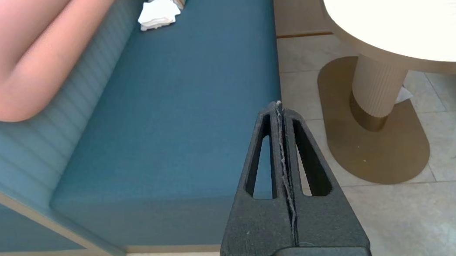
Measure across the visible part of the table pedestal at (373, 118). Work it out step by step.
Actual size ≈ 38.4 cm
Opposite edges: (325, 127), (414, 112)
Size in the image = √((414 - 325)² + (127 - 112)²) = 90 px
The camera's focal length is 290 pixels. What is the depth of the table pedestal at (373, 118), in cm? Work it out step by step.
Distance from the camera = focal length · actual size / size in the image = 290 · 38.4 / 90 = 123.7 cm
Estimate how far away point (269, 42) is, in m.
0.879
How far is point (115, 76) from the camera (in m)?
0.841
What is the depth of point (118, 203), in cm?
57.3
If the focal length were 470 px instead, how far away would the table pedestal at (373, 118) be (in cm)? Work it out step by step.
Distance from the camera = focal length · actual size / size in the image = 470 · 38.4 / 90 = 200.5 cm
